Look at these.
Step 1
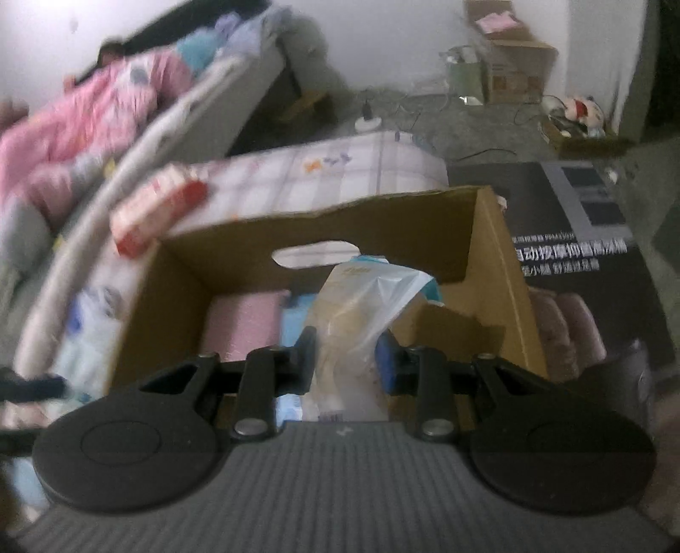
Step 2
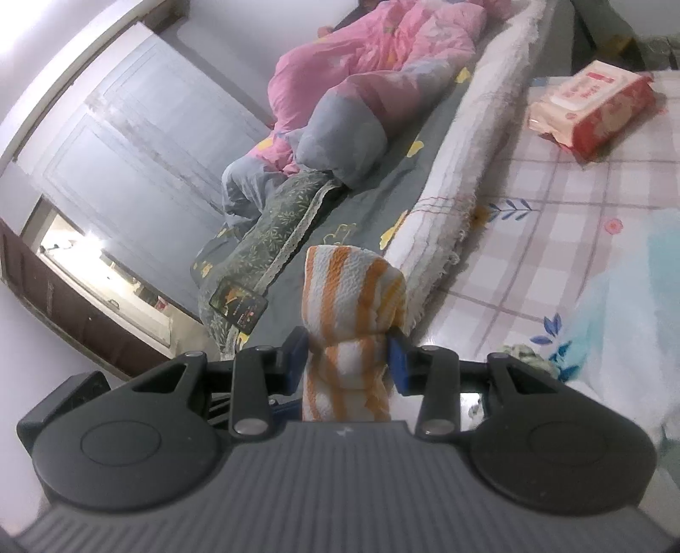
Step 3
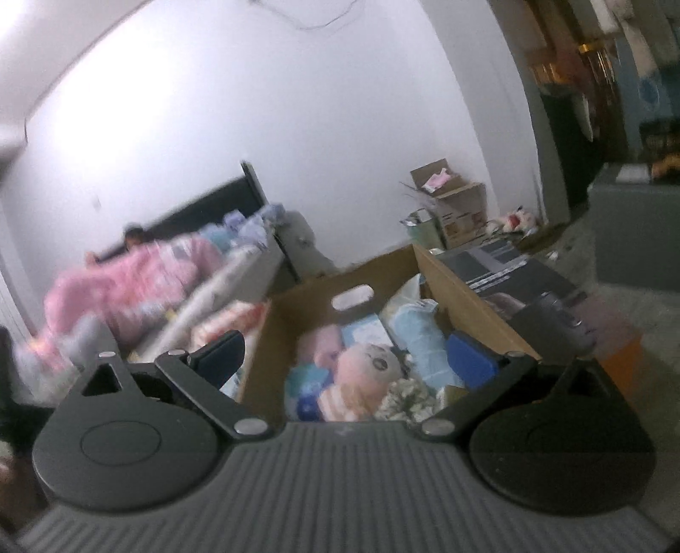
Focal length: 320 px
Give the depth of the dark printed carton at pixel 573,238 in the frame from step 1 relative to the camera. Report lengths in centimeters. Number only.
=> 34.7
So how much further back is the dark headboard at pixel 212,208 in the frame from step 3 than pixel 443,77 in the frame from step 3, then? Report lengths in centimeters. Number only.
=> 62.6
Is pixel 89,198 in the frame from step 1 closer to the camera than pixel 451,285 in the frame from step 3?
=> No
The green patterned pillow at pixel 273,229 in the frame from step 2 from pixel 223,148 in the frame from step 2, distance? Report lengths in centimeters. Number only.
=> 230.7
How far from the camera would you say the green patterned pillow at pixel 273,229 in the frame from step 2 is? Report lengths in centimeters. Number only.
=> 67.3
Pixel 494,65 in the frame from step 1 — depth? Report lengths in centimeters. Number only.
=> 106.7
